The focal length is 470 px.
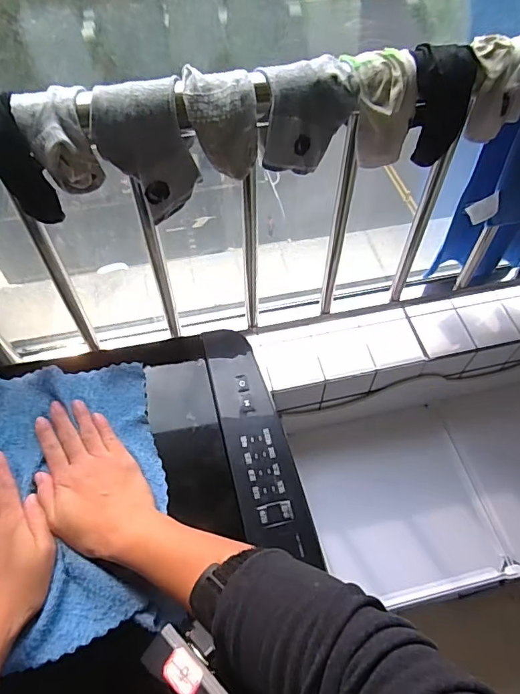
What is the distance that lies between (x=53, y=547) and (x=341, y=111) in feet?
1.638

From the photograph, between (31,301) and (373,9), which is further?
(31,301)

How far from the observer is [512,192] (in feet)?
2.111

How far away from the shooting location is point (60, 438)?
48.5 cm

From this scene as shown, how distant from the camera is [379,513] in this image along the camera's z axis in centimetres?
91.3

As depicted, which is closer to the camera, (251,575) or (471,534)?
(251,575)

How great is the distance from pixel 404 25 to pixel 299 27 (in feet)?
0.430

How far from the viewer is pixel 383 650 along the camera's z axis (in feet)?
0.810

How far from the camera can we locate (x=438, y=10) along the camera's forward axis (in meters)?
0.572

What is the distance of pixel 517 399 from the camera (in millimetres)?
995

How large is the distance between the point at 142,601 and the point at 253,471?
0.516ft

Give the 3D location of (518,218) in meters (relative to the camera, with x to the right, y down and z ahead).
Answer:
(0.373, -0.185, 0.683)

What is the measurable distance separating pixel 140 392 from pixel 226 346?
0.116 m

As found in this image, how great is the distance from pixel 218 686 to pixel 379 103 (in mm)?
516

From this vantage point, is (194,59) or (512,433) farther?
(512,433)

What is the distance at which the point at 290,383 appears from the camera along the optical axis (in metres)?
0.857

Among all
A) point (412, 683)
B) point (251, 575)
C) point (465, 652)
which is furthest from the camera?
point (465, 652)

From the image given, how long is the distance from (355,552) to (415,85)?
0.761 m

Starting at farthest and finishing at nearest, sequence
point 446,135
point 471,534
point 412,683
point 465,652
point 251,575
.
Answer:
1. point 465,652
2. point 471,534
3. point 446,135
4. point 251,575
5. point 412,683

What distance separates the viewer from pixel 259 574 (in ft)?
1.039

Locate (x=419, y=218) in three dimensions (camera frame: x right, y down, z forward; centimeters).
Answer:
(22.7, -18.2, 67.3)

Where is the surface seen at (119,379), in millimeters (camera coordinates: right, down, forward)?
(-161, 37, 543)

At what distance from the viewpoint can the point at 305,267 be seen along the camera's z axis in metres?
1.021
